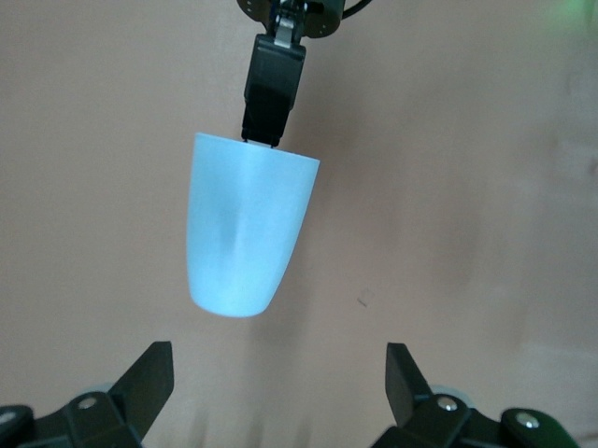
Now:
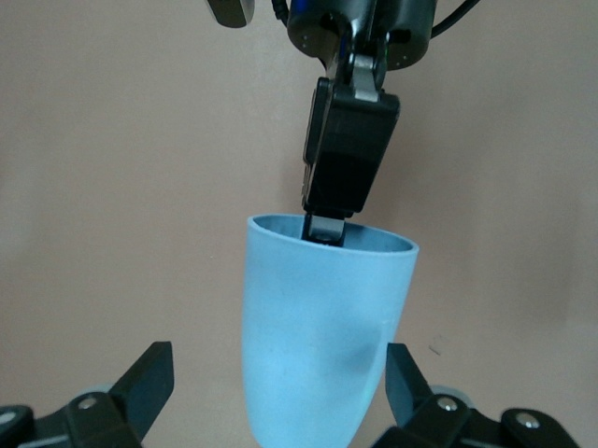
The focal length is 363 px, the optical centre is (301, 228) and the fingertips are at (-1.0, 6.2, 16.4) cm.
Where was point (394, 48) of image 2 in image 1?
[314, 17]
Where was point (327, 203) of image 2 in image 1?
[257, 128]
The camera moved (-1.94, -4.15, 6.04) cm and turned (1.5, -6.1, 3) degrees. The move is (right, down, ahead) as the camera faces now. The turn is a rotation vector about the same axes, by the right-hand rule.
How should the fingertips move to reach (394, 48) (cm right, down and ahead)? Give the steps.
Match in image 1: (314, 17)
Lens distortion: small
Without the rotation = (314, 17) rotated by (-1.5, 6.1, -3) degrees = (342, 27)
Disparity in x = 342 − 394 = -52 px
Pixels from centre = 342 − 301 = 41 px
Depth = (focal length × move right − pixels from centre × move ahead) / disparity = (363 × (-1.94) − 41 × 6.04) / (-52) = (-704.22 − 247.64) / (-52) = -951.86 / (-52) = 18.3 cm
Right of the camera = (x − centre x) × depth / focal length = (394 − 301) × 18.3 / 363 = 4.7 cm
Down from the camera = (y − centre y) × depth / focal length = (48 − 228) × 18.3 / 363 = -9.1 cm
Offset = (right, down, depth) − fingertips = (4.7, -9.1, 18.3) − (-1.0, 6.2, 16.4) = (5.7, -15.3, 1.9) cm
Between the fingers? no
